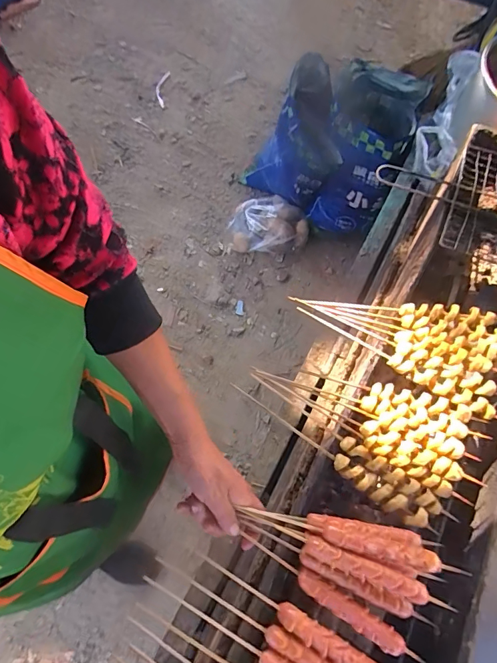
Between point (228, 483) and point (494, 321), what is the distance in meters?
0.403

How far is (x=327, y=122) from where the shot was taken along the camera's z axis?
1.052 meters

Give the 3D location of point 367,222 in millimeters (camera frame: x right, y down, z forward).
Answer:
(364, -335, 1283)

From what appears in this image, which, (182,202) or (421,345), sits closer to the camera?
(421,345)

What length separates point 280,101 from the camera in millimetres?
1515

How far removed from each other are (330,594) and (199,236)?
1205 mm

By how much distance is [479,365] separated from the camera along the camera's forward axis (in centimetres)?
52.5

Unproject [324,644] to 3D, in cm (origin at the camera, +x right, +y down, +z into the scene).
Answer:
(7.7, 31.4, 42.0)

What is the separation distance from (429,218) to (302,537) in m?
0.513

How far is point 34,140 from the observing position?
0.258 metres

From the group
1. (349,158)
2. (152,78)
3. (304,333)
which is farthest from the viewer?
(152,78)

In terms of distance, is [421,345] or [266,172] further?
[266,172]

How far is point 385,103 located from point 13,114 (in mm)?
1126

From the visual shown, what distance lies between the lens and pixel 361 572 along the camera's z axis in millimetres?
428

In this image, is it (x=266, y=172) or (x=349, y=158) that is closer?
(x=349, y=158)

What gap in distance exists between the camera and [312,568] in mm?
448

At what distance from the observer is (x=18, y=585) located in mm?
400

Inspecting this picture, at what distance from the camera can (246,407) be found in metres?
1.274

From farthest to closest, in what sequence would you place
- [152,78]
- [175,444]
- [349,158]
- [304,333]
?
[152,78] > [304,333] > [349,158] > [175,444]

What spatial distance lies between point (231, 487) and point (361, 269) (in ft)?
1.930

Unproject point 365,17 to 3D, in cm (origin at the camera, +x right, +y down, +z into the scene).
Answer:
(41.9, -112.4, 149.4)

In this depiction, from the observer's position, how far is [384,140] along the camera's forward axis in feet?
3.146

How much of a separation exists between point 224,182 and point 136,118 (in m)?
0.427
